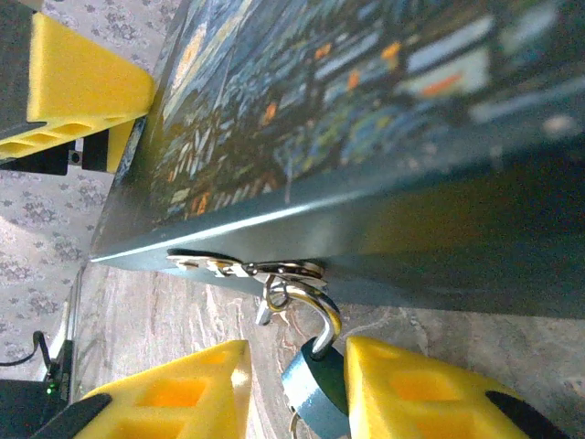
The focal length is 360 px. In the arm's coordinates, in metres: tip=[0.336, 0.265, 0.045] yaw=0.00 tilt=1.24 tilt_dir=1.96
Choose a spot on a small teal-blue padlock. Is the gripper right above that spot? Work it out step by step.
Small teal-blue padlock: at (315, 393)
Where the gripper would land: (302, 356)
Error right in the image ≈ 0.003 m
Error up in the image ≈ -0.009 m
Image right, in the arm's axes = (cos(yaw), sin(yaw)) = (cos(0.00), sin(0.00)) = (1.000, 0.000)
Image up, in the arm's axes = (-sin(yaw), cos(yaw)) = (0.000, 1.000)
Move = error right × image right + error up × image up = 0.003 × (1.000, 0.000) + (-0.009) × (0.000, 1.000) = (0.003, -0.009) m
Target = tip + move = (0.336, 0.265) + (0.003, -0.009) = (0.339, 0.256) m
Distance to move = √(0.003² + (-0.009)²) = 0.009 m
Lined up (within 0.02 m)? 0.009 < 0.02, so yes
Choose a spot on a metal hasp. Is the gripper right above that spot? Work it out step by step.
Metal hasp: at (247, 267)
Where the gripper would land: (302, 356)
Error right in the image ≈ 0.019 m (measured parallel to the ground, though from here the point appears left of the landing spot)
Error up in the image ≈ 0.008 m
Image right, in the arm's axes = (cos(yaw), sin(yaw)) = (cos(0.00), sin(0.00)) = (1.000, 0.000)
Image up, in the arm's axes = (-sin(yaw), cos(yaw)) = (0.000, 1.000)
Move = error right × image right + error up × image up = 0.019 × (1.000, 0.000) + 0.008 × (0.000, 1.000) = (0.019, 0.008) m
Target = tip + move = (0.336, 0.265) + (0.019, 0.008) = (0.355, 0.273) m
Distance to move = √(0.019² + 0.008²) = 0.021 m
Lined up (within 0.02 m)? 0.021 ≥ 0.02, so no
